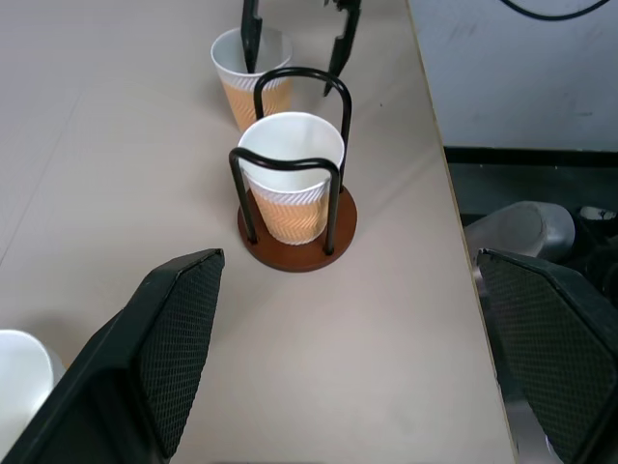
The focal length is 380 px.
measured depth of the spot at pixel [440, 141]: 38.6 centimetres
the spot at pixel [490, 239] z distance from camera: 49.0 centimetres
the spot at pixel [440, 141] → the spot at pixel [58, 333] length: 38.2 centimetres
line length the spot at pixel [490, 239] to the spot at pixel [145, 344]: 50.1 centimetres
